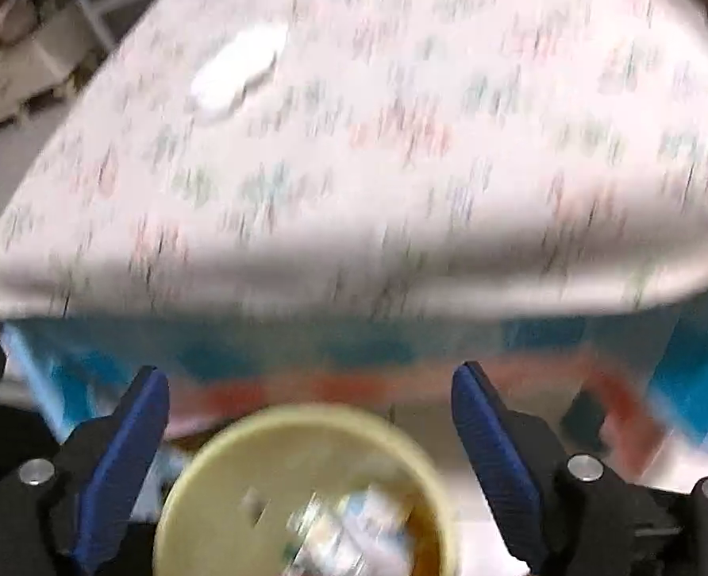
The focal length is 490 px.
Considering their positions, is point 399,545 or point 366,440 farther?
point 399,545

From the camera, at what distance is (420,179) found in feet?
0.670

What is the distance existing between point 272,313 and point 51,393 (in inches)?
8.67

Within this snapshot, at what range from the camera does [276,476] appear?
41.1 centimetres

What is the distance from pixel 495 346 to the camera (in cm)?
28.9

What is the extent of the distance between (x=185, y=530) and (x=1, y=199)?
1.395 metres

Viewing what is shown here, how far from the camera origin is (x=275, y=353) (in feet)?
0.997

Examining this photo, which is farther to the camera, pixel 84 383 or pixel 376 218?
pixel 84 383

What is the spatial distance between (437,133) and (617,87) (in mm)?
99

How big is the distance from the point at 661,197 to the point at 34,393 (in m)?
0.414

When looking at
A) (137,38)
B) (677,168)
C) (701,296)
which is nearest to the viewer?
(677,168)

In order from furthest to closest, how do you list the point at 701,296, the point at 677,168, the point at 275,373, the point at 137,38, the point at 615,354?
the point at 137,38, the point at 275,373, the point at 615,354, the point at 701,296, the point at 677,168

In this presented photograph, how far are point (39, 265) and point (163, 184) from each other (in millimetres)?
95

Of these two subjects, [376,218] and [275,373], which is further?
[275,373]

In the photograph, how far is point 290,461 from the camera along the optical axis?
404mm

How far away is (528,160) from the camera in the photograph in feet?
0.635

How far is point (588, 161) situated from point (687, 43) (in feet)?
0.444

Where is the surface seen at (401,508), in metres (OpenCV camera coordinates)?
(0.052, 0.228, 0.468)

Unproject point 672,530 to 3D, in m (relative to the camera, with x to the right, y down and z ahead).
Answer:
(0.057, 0.044, 0.065)

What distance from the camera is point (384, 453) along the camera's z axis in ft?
1.081

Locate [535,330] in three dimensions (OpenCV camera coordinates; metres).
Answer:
(0.107, 0.026, 0.273)

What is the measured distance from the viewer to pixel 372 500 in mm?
469

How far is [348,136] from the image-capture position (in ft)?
0.773
